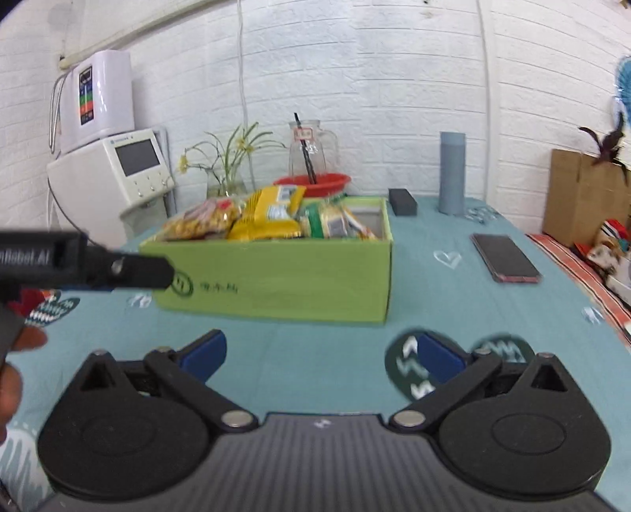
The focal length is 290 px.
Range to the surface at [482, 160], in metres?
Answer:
about 0.693 m
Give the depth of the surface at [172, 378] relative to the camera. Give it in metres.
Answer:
about 0.067 m
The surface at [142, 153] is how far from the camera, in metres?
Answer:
about 0.722 m
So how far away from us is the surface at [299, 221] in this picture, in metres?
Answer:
about 0.339 m
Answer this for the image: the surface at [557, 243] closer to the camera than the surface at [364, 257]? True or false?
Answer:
false
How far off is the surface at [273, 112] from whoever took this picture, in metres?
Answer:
about 0.735 m
